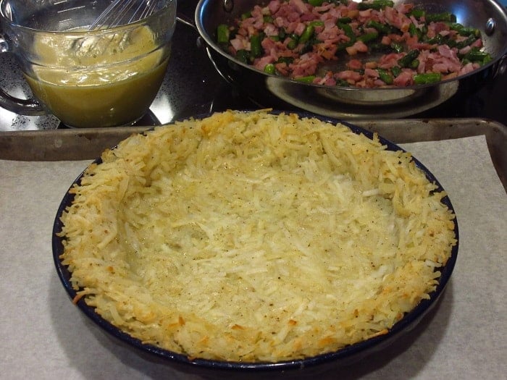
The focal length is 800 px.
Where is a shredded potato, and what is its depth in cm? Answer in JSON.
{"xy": [256, 238], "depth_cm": 49.2}
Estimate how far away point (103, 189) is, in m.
0.484
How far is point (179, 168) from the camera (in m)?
0.542
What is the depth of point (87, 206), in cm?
47.5
